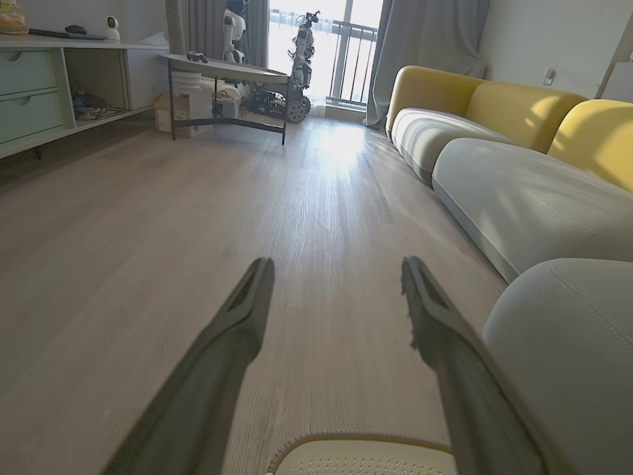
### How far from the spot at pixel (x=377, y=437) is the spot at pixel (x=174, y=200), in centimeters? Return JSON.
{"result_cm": 118}

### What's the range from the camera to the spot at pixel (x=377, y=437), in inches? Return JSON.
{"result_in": 17}

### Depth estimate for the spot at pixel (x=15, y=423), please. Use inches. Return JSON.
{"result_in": 22}

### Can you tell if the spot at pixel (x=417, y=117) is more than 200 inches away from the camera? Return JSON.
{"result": false}

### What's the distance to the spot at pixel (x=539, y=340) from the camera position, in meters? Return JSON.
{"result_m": 0.51}

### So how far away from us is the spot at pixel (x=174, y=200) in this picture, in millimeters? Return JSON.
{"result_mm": 1327}

